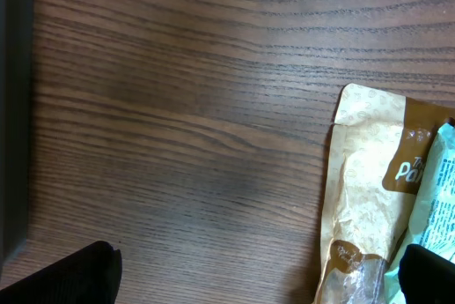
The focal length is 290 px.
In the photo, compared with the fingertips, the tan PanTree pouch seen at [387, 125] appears higher.
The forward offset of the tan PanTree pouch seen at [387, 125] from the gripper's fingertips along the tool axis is 10.7 centimeters.
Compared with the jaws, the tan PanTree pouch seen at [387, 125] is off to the right.
